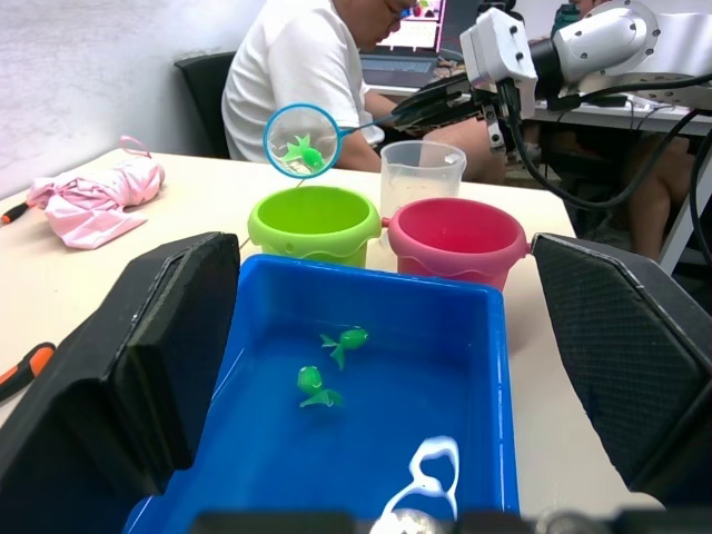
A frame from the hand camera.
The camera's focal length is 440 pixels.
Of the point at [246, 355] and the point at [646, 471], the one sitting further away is the point at [246, 355].
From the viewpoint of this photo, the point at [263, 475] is 255 mm away.
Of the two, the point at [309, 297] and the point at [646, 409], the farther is the point at [309, 297].
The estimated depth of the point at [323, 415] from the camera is 291 mm.
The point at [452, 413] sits 294 mm from the camera.
